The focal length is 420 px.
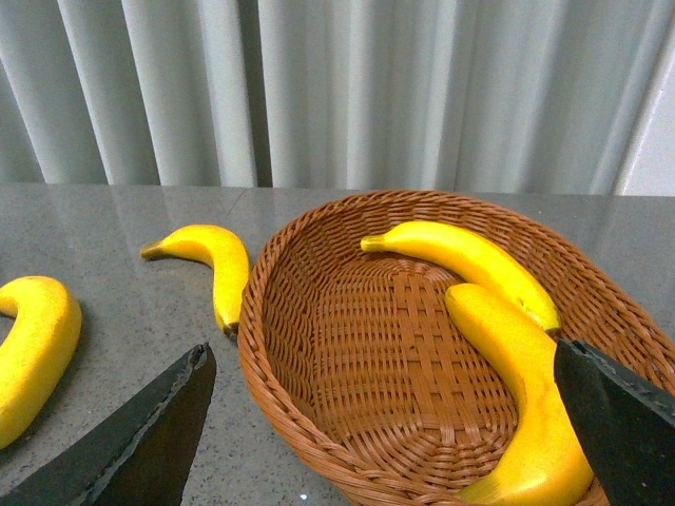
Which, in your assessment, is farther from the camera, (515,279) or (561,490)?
(515,279)

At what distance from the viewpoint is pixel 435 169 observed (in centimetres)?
62.9

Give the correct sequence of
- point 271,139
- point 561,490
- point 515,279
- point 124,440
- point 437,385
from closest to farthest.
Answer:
point 124,440 → point 561,490 → point 437,385 → point 515,279 → point 271,139

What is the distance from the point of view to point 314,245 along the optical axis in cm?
39.0

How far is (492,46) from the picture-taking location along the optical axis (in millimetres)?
561

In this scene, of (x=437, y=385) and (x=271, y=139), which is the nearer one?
(x=437, y=385)

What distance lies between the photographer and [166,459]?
0.077 meters

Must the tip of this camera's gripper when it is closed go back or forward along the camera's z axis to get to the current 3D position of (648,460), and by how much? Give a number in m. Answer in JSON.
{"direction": "back", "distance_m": 0.026}

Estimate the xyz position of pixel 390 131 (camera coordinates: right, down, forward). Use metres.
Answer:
(0.078, -0.191, 0.632)

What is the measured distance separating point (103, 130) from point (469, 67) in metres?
0.531

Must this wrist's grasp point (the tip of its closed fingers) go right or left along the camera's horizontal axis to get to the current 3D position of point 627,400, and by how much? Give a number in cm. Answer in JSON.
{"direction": "right", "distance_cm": 4.6}

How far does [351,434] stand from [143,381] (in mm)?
158

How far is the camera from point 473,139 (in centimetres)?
63.0

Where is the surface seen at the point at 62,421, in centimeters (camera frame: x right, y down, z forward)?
(-18.0, 10.6, 27.1)

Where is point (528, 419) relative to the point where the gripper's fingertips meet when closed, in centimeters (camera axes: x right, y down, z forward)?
(9.1, 6.1, 11.7)

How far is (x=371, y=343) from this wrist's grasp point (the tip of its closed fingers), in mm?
225

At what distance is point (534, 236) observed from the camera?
371 mm

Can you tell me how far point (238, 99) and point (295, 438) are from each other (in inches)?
20.29

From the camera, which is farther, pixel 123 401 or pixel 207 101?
pixel 207 101

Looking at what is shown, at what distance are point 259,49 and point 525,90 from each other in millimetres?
371

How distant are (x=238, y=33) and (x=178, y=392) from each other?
1.867 feet

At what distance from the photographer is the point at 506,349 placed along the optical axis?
268 millimetres

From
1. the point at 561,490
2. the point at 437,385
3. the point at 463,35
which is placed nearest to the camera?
the point at 561,490

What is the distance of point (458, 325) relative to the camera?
1.064 feet

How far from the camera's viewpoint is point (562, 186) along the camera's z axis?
2.144 ft

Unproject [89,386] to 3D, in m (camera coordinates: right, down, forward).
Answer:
(-0.178, 0.091, 0.296)

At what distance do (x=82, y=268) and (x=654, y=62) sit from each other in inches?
29.08
